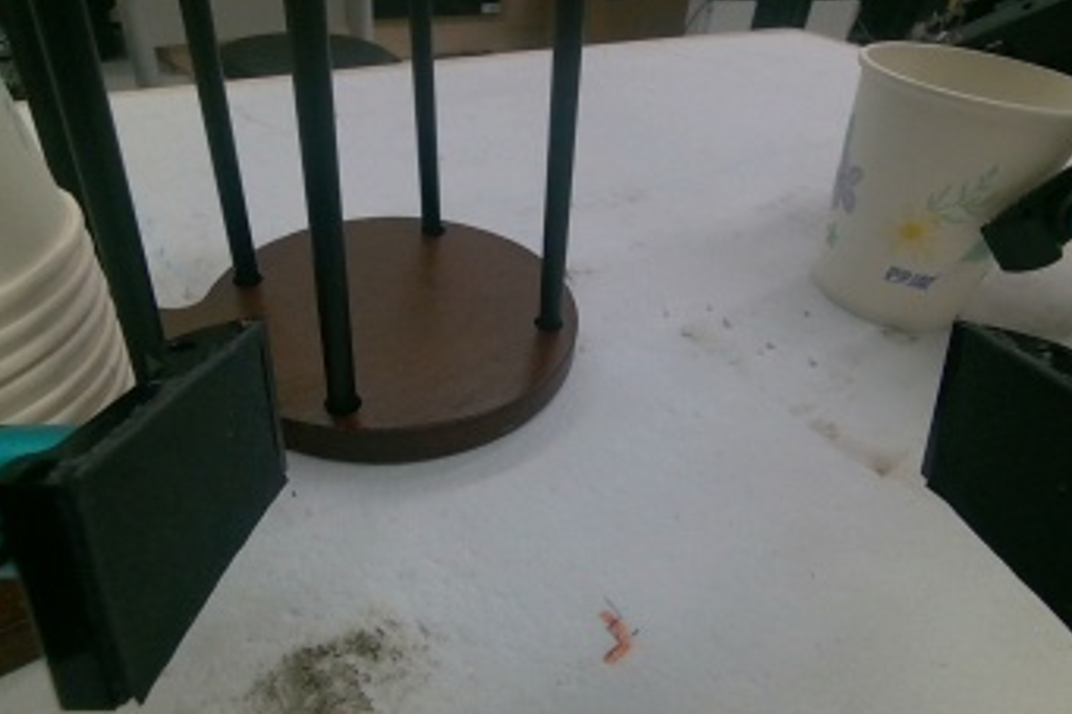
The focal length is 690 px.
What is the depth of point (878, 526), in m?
0.17
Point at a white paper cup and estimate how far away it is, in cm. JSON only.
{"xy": [944, 196], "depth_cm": 20.7}
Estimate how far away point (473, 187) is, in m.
0.30
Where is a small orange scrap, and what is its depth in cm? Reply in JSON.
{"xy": [617, 630], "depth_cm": 13.6}
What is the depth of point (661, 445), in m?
0.18
